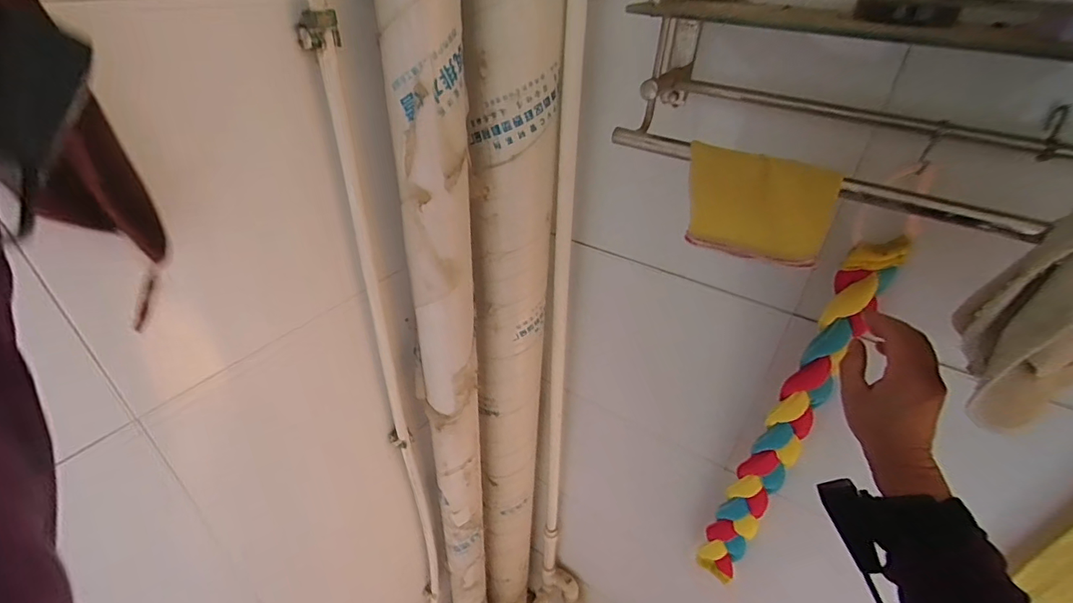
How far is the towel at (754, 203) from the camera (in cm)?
40.9
